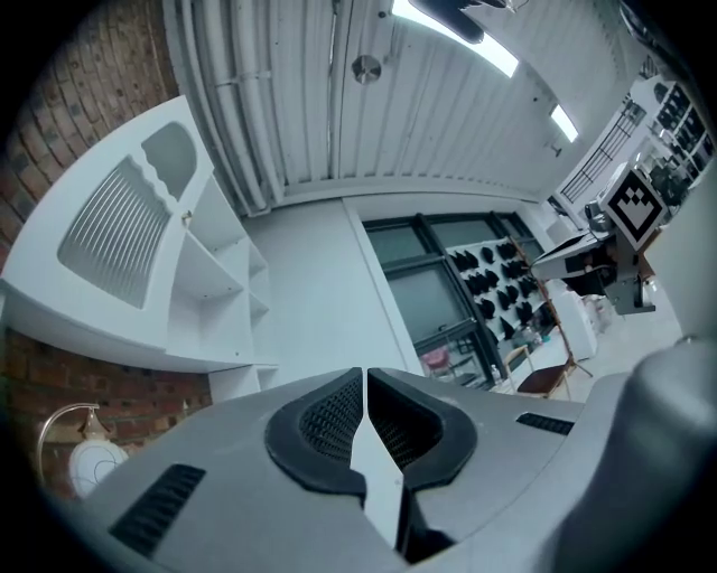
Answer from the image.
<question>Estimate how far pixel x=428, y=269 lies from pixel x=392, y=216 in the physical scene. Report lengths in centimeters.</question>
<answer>It comes to 81.8 centimeters.</answer>
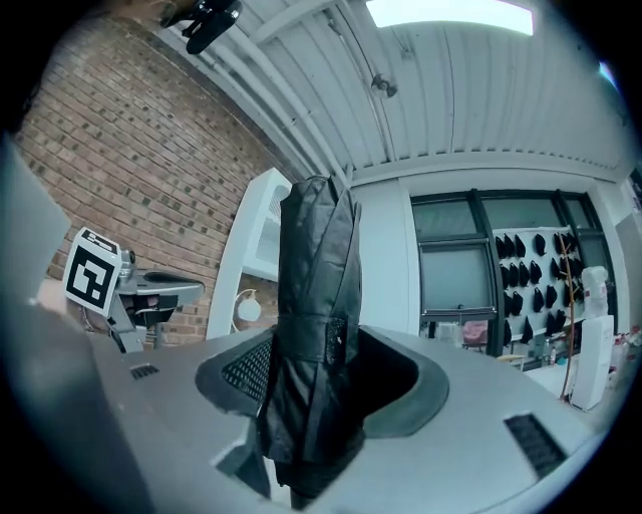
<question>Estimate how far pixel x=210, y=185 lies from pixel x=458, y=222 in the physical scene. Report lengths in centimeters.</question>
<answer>It comes to 255.5 centimeters.</answer>
